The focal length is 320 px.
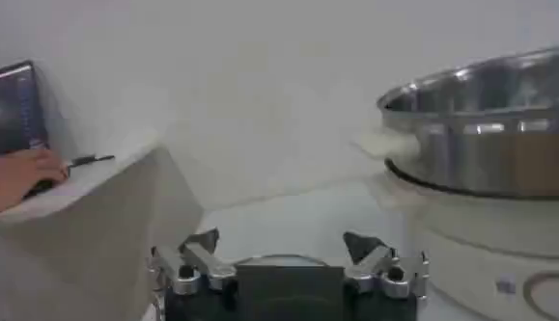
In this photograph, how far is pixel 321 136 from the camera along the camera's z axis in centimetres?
69.6

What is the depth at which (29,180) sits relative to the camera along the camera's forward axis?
0.480 metres

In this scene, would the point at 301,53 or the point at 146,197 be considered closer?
the point at 301,53

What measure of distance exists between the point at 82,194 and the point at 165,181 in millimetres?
295

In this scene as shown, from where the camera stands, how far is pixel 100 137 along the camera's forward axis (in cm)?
73.2

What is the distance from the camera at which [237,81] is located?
0.672m

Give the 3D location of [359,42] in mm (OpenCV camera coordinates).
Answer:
(157, -232, 632)

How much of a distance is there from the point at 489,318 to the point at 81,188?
1.802 feet

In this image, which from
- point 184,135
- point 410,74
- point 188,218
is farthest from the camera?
point 188,218

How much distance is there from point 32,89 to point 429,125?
31.15 inches

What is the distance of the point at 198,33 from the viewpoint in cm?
64.7

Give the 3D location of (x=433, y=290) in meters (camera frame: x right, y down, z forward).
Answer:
(0.184, 0.156, 0.384)

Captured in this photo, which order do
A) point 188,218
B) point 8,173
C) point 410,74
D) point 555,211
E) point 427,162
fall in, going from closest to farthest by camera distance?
point 555,211 → point 427,162 → point 8,173 → point 410,74 → point 188,218

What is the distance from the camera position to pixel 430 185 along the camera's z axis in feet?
1.025

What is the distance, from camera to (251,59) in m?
0.656

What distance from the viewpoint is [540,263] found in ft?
0.896

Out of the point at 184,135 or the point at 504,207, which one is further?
the point at 184,135

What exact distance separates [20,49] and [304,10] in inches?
24.61

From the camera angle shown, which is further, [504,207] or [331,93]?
[331,93]

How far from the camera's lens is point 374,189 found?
1.223ft

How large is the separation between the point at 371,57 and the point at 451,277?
0.444m

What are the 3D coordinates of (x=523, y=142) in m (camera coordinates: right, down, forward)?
(0.180, -0.013, 0.239)

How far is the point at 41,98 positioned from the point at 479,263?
0.875 metres
